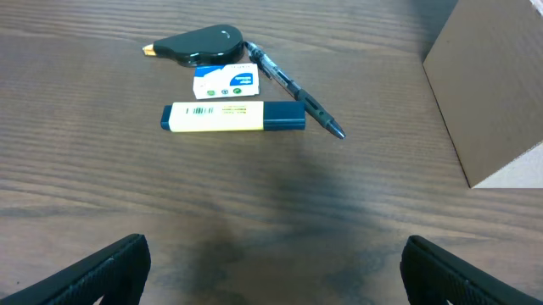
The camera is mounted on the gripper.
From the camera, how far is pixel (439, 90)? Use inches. About 9.5 in
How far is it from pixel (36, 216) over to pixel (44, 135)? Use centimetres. About 7.4 cm
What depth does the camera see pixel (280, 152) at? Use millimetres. About 218 mm
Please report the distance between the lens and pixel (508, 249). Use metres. About 0.180 m
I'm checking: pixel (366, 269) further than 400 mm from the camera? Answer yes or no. No
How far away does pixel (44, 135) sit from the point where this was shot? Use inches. About 9.0 in
